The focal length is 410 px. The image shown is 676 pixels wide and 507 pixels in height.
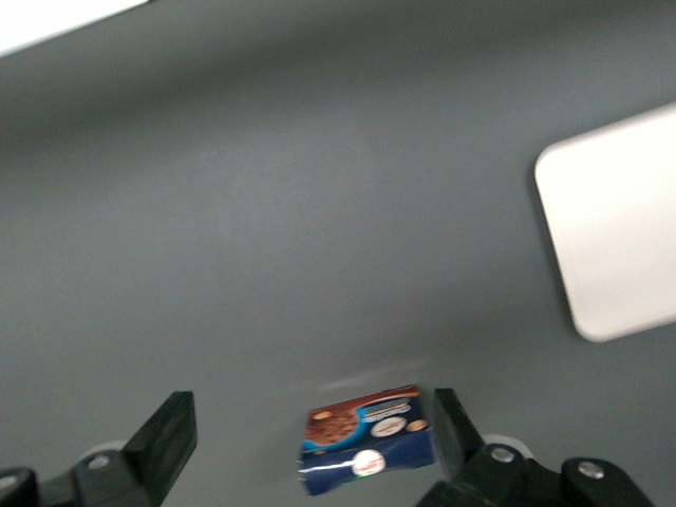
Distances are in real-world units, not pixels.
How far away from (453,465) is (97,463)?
0.316 ft

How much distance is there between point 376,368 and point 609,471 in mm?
443

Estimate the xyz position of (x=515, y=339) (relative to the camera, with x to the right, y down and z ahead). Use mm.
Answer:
(222, 102, 517)

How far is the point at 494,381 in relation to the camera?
1.730 ft

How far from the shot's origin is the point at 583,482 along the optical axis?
0.09 meters

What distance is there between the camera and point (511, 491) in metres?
0.09

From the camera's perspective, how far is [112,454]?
0.11m

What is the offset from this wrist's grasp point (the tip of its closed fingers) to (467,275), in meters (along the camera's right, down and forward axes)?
(0.168, -0.033, 0.341)

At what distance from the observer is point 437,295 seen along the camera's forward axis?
0.51 meters

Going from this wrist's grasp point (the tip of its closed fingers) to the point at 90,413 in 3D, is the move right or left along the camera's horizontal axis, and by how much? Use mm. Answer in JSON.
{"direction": "left", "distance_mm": 322}

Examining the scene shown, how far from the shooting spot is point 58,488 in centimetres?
10.1

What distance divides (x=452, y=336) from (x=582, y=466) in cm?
43.3

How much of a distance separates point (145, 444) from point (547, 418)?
1.812ft

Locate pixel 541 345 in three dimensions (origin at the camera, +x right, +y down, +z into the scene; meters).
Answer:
(0.254, 0.110, 0.517)

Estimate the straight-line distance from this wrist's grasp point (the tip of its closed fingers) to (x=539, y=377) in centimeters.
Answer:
46.0

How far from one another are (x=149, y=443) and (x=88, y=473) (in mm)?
18

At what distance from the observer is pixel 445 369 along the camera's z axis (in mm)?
526

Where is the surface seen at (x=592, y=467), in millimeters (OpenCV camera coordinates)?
(58, 48, 95)

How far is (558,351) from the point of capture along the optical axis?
1.697ft

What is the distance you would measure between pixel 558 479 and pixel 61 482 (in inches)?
4.86

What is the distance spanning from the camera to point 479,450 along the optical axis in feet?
0.35
